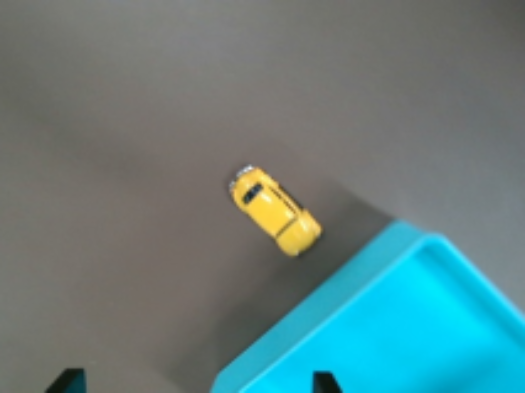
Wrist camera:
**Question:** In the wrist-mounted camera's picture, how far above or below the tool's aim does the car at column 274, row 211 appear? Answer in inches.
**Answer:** 2.4 in up

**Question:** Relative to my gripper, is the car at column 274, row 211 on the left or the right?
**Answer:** Right

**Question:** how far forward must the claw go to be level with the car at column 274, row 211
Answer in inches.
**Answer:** 9.6 in

